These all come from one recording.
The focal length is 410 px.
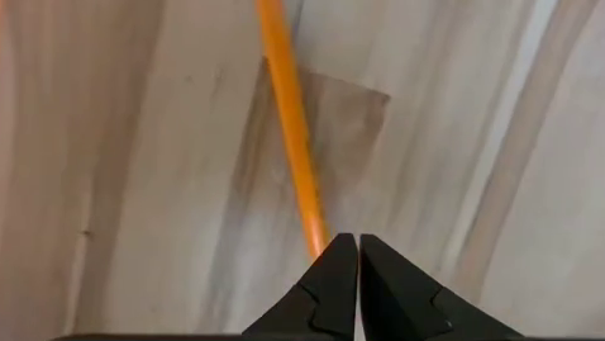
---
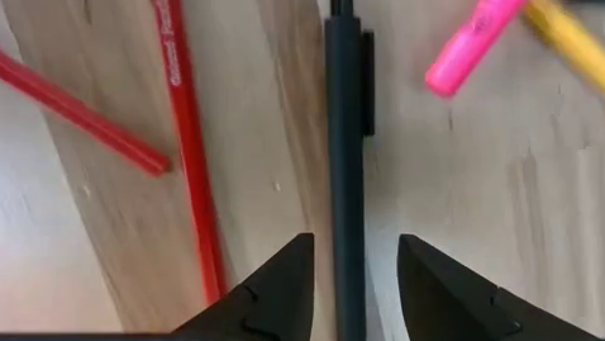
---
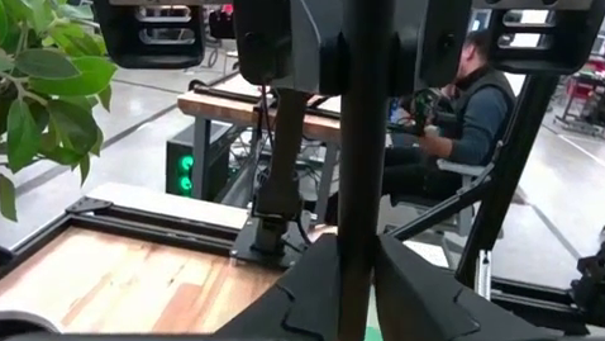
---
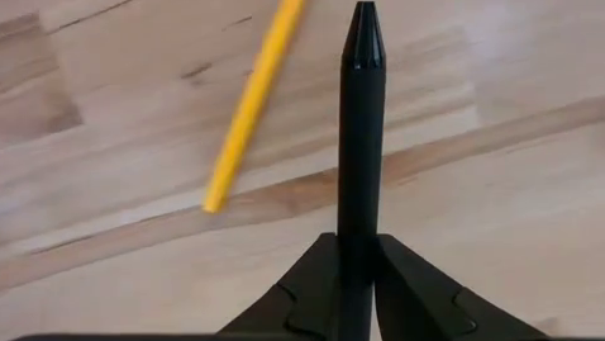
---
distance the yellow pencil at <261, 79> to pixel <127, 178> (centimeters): 6.9
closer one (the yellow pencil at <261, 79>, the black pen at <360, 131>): black pen
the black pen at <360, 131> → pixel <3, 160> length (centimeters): 15.9
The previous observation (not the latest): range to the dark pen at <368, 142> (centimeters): 9.0
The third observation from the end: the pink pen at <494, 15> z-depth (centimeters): 10.4
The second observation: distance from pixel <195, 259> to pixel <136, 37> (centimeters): 7.0
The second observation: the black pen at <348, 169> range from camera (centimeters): 12.2
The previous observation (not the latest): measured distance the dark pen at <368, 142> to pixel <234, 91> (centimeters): 197.4
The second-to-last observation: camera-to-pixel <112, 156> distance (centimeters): 327.0
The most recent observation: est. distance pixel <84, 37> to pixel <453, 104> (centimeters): 14.3
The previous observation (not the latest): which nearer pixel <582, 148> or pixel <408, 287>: pixel <408, 287>
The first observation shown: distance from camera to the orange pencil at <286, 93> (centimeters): 12.9
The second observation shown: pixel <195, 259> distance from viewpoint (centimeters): 13.7
